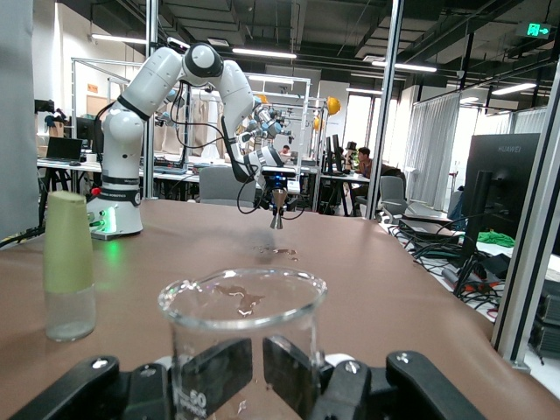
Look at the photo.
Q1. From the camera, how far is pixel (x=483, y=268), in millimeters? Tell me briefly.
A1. Roughly 971 mm from the viewpoint.

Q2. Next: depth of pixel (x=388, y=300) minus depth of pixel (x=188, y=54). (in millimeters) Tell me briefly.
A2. I'd say -178 mm.

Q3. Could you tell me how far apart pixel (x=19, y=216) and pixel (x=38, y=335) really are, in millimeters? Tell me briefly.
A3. I get 1513 mm.

